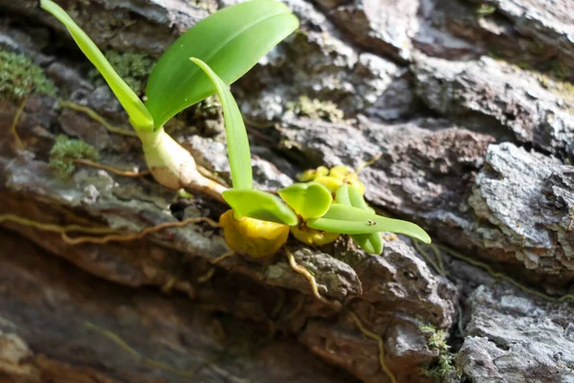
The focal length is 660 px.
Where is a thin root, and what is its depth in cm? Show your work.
Position in the image: (137, 234)
Edges: (66, 241), (215, 222)
Size in pixels = sqrt((215 - 66)^2 + (241 - 222)^2) = 150 px
True size: about 3.4 cm
Distance = focal length * true size / size in pixels = 660 * 3.4 / 150 = 15.0 cm
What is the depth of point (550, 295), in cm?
13.8
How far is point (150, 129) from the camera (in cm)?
13.1
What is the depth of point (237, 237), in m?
0.134
